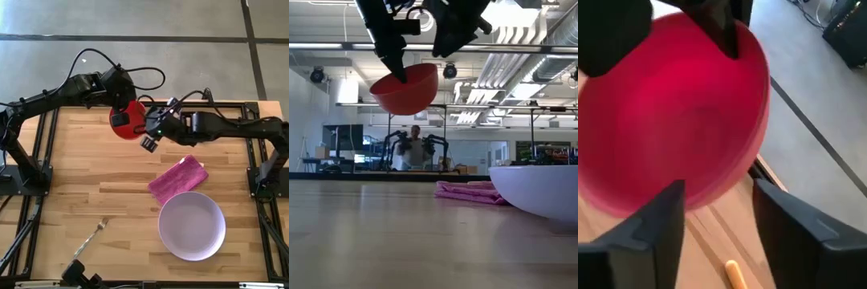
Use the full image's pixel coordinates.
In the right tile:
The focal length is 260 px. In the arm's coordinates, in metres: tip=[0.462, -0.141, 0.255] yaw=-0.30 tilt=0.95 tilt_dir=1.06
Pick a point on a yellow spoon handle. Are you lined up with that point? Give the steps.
Yellow spoon handle: at (735, 275)
Spot straight below the gripper: (645, 267)
Error right in the image ≈ 0.120 m
Error up in the image ≈ -0.007 m
Image right, in the arm's axes = (cos(yaw), sin(yaw)) = (cos(-0.30), sin(-0.30)) = (0.955, -0.296)
Image up, in the arm's axes = (-sin(yaw), cos(yaw)) = (0.296, 0.955)
Move = error right × image right + error up × image up = 0.120 × (0.955, -0.296) + (-0.007) × (0.296, 0.955) = (0.113, -0.042) m
Target = tip + move = (0.462, -0.141) + (0.113, -0.042) = (0.575, -0.183) m
Distance to move = √(0.113² + (-0.042)²) = 0.121 m
Lined up (within 0.02 m)? 0.121 ≥ 0.02, so no
